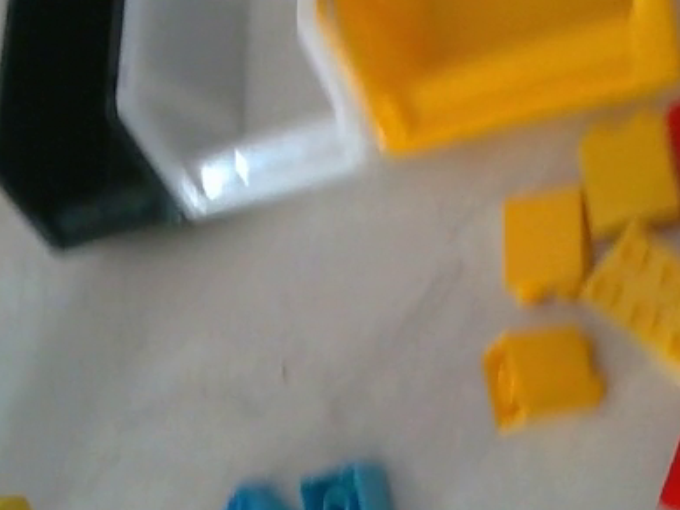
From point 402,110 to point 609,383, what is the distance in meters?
0.132

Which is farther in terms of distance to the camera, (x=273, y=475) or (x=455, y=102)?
(x=273, y=475)

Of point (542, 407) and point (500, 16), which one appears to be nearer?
point (542, 407)

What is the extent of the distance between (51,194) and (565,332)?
319 mm

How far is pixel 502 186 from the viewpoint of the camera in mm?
293

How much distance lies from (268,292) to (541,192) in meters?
0.155

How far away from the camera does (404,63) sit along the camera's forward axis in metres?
0.299

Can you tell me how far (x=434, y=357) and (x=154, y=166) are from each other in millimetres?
171

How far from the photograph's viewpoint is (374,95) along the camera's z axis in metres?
0.278

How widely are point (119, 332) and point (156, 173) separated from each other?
119 mm

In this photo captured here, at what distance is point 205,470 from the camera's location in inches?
14.11

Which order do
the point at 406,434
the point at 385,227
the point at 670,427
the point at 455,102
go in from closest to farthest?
the point at 670,427 < the point at 455,102 < the point at 406,434 < the point at 385,227

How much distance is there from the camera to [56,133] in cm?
43.5

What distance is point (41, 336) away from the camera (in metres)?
0.474

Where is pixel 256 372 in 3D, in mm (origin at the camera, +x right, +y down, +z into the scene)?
(-43, 60, 353)

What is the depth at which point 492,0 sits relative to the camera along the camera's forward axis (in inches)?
11.98

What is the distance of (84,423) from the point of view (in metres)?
0.426

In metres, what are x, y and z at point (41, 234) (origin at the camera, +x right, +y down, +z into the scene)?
(-0.180, -0.012, 0.421)

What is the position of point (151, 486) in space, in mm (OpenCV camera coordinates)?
(-104, 128, 380)

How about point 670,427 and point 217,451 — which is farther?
point 217,451

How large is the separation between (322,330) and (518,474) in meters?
0.116

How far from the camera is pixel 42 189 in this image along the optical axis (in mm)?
420

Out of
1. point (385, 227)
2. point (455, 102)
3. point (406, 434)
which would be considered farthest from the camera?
point (385, 227)
